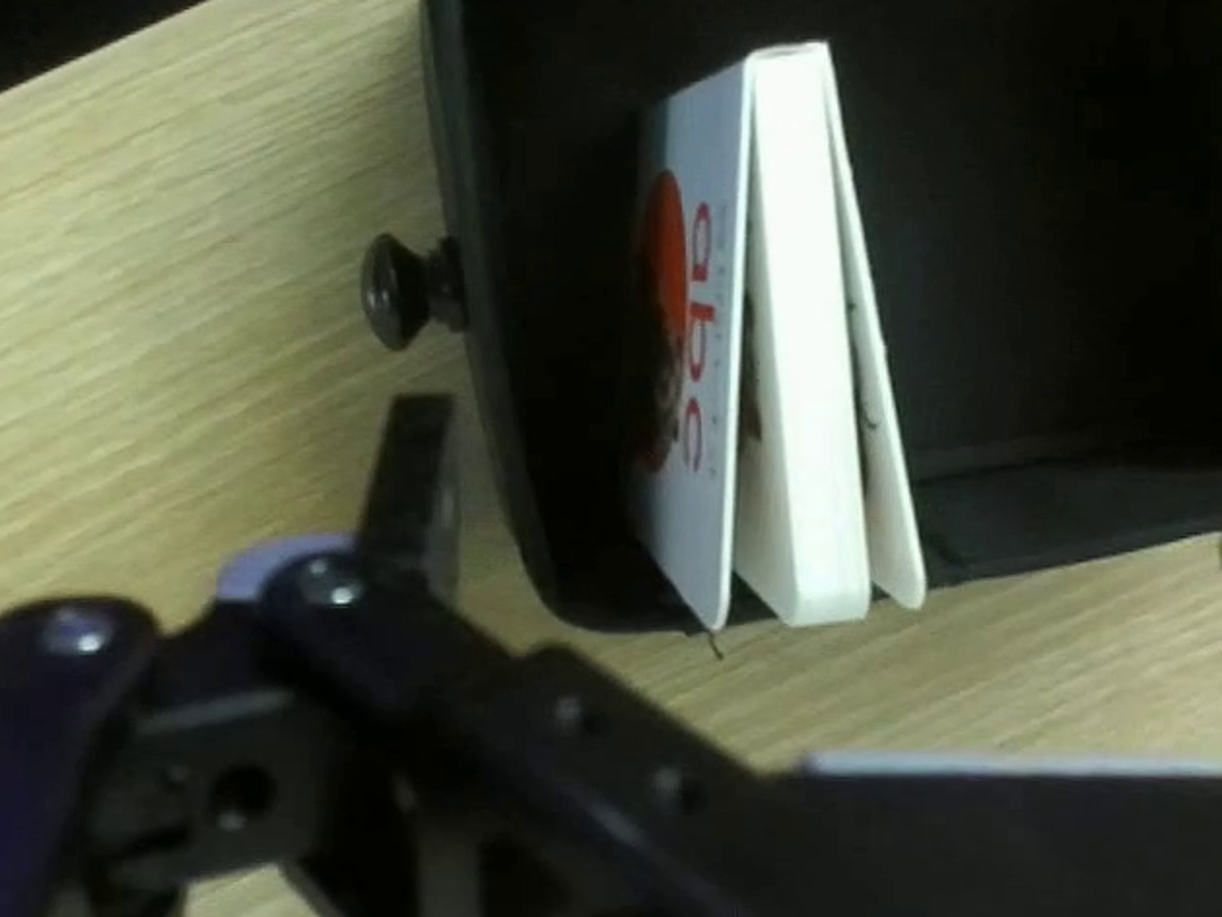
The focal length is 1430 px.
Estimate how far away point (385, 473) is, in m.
0.14
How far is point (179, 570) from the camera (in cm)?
32.4
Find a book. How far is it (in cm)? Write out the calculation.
Pixel: (774, 504)
Opposite edges: (697, 84), (794, 623)
Apparent size = √((794 − 697)² + (623 − 84)²) = 548 px
Physical size ≈ 9.2 cm
Distance from the camera = focal length × physical size ÷ apparent size = 1430 × 9.2 ÷ 548 = 24.0 cm
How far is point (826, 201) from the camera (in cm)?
22.5
